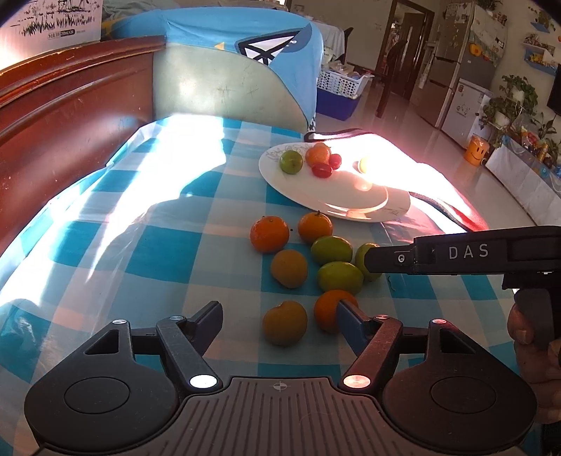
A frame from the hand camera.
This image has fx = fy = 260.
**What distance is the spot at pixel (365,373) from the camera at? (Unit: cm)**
The distance from the camera to the spot at pixel (365,373) is 6.1 cm.

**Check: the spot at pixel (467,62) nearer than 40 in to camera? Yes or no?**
no

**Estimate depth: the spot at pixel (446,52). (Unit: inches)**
The estimated depth of the spot at pixel (446,52) from the camera is 80.5 in.

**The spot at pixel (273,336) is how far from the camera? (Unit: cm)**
The spot at pixel (273,336) has a depth from the camera of 15.7 cm.

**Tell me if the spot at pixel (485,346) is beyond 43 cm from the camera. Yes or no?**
no

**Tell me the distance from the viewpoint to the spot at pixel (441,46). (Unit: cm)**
The spot at pixel (441,46) is at a depth of 209.6 cm.

